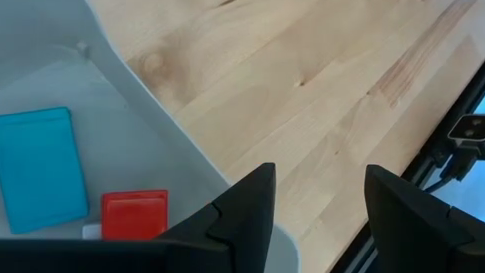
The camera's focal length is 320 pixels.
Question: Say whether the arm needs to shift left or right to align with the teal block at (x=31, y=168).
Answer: left

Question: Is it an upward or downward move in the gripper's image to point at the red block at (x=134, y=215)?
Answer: down

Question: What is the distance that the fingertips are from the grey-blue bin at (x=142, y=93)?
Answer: roughly 11.3 centimetres

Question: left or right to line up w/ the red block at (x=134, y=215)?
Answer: left

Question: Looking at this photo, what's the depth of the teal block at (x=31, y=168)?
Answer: roughly 16.7 centimetres

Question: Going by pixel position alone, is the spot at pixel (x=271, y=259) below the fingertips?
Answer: yes

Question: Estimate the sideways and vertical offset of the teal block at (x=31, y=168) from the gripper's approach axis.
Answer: 14.5 centimetres to the left, then 2.5 centimetres down

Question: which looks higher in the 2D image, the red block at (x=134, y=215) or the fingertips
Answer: the fingertips

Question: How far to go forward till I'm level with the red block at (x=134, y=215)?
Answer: roughly 5.4 centimetres

